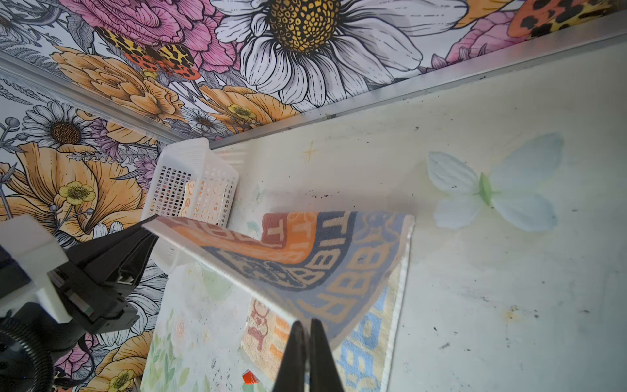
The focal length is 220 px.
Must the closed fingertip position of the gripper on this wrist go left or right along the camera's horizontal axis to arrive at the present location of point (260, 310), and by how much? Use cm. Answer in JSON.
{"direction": "left", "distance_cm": 8.0}

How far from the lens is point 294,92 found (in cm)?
39.5

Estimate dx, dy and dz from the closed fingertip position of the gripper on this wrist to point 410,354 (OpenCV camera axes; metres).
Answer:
(0.106, 0.090, 0.129)

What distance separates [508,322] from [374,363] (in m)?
0.134

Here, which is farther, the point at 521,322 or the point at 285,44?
the point at 285,44

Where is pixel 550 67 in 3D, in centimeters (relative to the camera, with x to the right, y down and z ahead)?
(22.0, -11.9, 20.0)

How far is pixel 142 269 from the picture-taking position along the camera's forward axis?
256 millimetres

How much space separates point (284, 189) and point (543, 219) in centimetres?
33.2

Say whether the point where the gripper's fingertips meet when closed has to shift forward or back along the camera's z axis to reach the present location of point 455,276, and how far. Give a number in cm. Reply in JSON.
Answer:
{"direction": "forward", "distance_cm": 11.9}

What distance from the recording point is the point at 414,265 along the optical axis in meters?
0.239

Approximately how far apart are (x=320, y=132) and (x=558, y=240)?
30.7 cm

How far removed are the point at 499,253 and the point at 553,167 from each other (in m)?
0.079

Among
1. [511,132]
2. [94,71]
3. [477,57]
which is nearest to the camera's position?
[511,132]

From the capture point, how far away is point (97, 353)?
627 millimetres

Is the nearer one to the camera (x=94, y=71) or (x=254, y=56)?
(x=254, y=56)

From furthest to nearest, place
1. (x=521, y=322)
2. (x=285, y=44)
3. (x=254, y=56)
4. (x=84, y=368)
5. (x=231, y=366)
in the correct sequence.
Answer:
1. (x=84, y=368)
2. (x=231, y=366)
3. (x=254, y=56)
4. (x=285, y=44)
5. (x=521, y=322)

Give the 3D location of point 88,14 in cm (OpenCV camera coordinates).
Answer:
(-32.3, -26.7, 32.5)

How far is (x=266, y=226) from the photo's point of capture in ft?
1.311

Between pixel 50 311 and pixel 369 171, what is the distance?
0.345m

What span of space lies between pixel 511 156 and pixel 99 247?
40.2 cm

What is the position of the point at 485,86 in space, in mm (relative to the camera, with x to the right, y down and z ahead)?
(186, -118, 230)

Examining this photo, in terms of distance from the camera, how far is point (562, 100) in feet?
0.626

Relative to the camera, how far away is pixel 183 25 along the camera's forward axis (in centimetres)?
30.8

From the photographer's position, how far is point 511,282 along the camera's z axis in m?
0.187

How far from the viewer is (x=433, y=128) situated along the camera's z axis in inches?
10.07

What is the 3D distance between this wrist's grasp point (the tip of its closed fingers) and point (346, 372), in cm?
22.0
